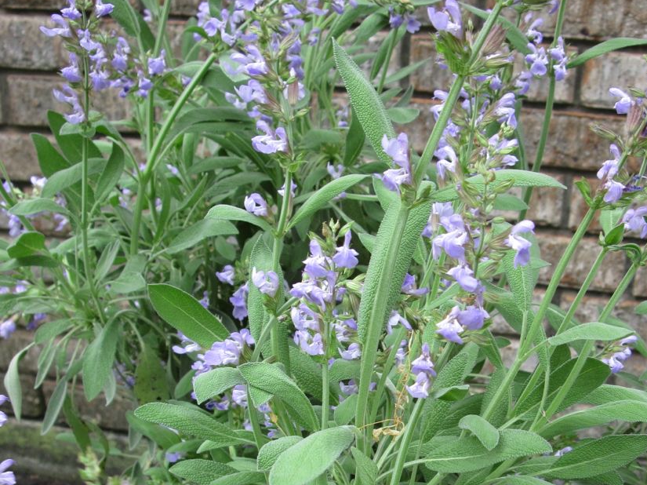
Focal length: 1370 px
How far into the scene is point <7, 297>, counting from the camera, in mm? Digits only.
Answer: 1061
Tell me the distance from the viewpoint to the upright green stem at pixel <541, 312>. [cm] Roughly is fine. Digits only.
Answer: 76
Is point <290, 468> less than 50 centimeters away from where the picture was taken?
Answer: No
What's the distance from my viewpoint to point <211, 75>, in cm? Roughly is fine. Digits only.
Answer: 105
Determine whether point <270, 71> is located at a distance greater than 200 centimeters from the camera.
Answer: No
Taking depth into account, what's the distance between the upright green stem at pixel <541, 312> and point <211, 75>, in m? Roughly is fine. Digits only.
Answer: 0.41
